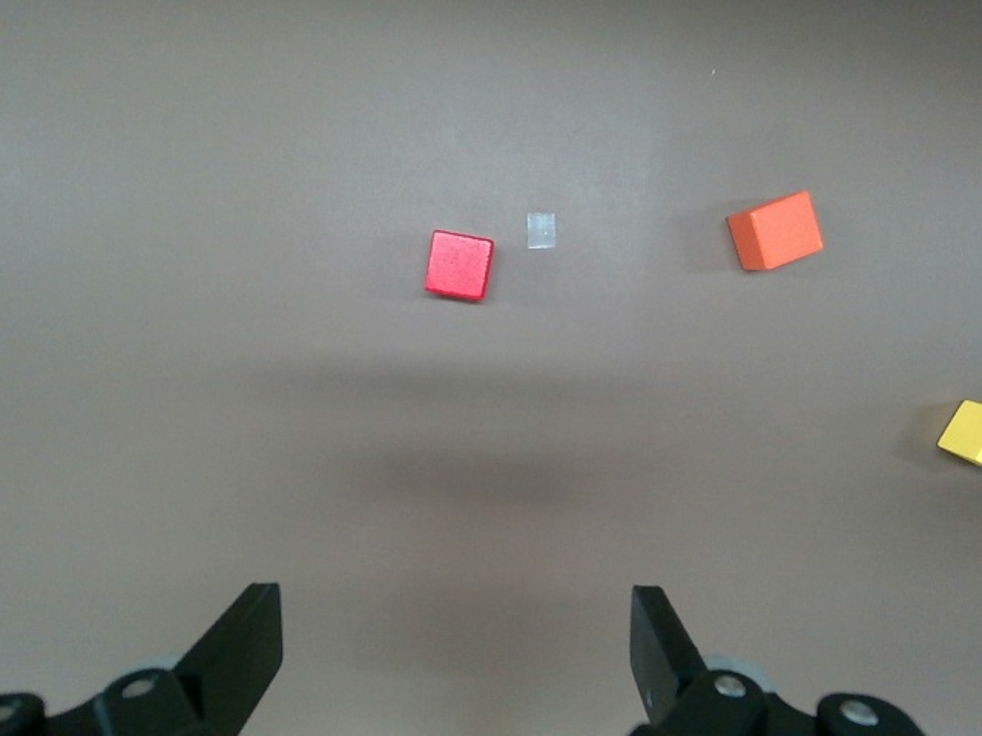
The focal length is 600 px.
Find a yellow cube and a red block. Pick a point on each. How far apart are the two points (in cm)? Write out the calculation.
Yellow cube: at (956, 445), depth ≈ 54.3 cm
Red block: at (458, 269), depth ≈ 48.0 cm
Offset in the image plane ≈ 47.9 cm
Depth offset = 54.3 - 48.0 = 6.3 cm
Total distance = √(offset in the image plane² + depth offset²) = √(47.9² + 6.3²) = 48.3 cm
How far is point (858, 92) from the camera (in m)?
0.505
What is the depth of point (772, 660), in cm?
59.6
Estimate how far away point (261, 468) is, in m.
0.555
